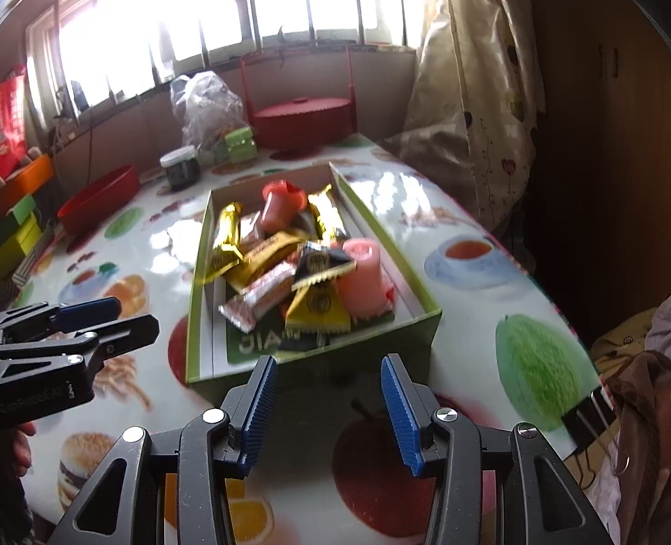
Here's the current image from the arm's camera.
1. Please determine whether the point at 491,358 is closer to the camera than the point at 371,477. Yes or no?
no
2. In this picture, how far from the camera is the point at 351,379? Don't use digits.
sixteen centimetres
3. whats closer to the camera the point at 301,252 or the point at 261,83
the point at 301,252
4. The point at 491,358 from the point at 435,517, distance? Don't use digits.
fourteen centimetres
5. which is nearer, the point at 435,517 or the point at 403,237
the point at 435,517
